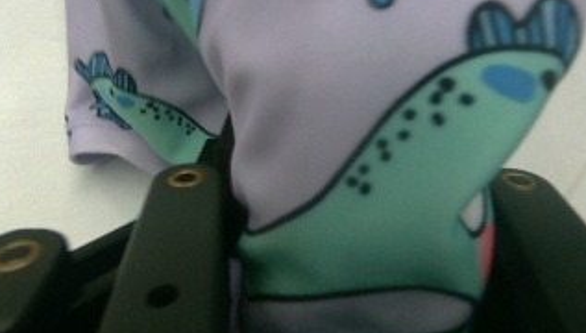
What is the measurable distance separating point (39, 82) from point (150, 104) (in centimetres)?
5.8

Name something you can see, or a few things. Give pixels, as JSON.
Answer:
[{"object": "garment", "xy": [355, 111]}]

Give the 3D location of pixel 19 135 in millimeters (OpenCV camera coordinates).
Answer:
(-86, -10, 127)

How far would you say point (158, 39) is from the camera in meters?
0.092

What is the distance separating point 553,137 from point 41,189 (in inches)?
7.01

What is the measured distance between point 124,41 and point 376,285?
0.250 ft

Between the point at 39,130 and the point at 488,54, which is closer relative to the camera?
the point at 488,54

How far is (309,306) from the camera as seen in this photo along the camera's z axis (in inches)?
2.53

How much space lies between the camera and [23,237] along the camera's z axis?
0.065 m

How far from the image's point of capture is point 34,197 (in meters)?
0.123

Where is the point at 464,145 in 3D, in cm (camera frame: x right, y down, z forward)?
(2.4, -0.3, 5.4)

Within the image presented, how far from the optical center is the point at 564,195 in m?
0.143

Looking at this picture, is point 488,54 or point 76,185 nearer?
point 488,54

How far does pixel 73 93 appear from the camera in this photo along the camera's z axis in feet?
0.396

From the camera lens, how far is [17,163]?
0.409ft

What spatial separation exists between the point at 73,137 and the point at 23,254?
0.065 metres

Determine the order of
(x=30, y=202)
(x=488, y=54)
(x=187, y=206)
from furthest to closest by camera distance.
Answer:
(x=30, y=202) → (x=187, y=206) → (x=488, y=54)

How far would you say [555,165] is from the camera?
0.478 feet
